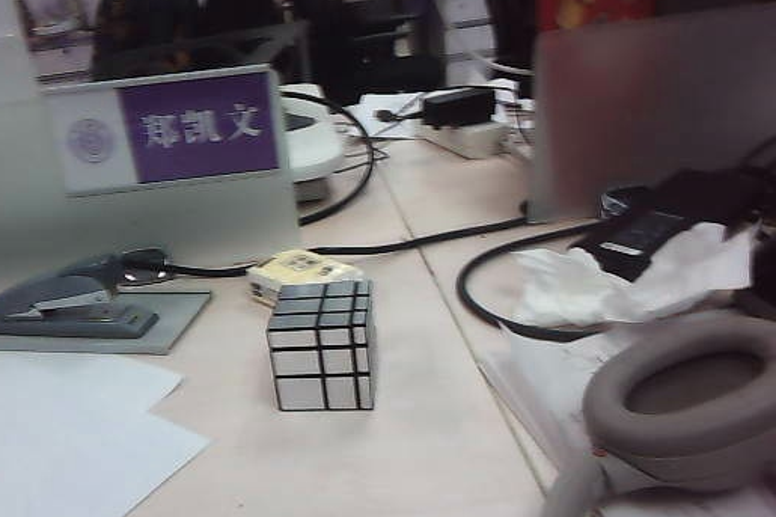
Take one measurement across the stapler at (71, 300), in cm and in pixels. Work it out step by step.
True size ≈ 5.4 cm
Opposite edges: (71, 266), (71, 336)
Apparent size = 336 - 266 = 70 px
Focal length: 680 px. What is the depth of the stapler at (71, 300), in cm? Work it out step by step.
Distance from the camera = focal length * true size / apparent size = 680 * 5.4 / 70 = 52.5 cm
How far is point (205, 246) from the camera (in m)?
0.613
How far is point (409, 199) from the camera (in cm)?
72.2
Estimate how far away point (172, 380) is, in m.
0.459
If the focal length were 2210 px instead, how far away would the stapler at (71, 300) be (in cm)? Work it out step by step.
Distance from the camera = focal length * true size / apparent size = 2210 * 5.4 / 70 = 170.5 cm
